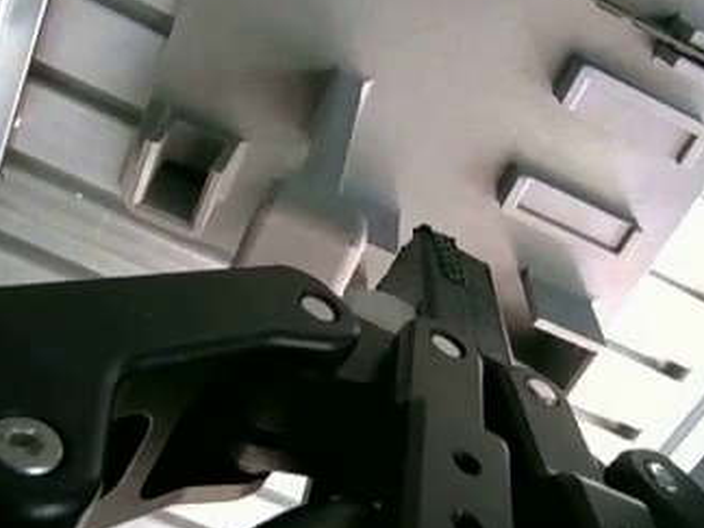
Operator: Tell me the distance from the viewpoint to the surface at (x=96, y=366). Roughly is fine.
Robot: Roughly 9 centimetres from the viewpoint.
Operator: The surface at (x=579, y=96) — depth? Roughly is fine.
Robot: Its depth is about 33 centimetres.
Operator: How far back from the lens is the surface at (x=44, y=322)? Roughly is fine.
Robot: 9 centimetres.
Operator: Range to the surface at (x=596, y=3)? Roughly is fine.
Robot: Estimated at 32 centimetres.
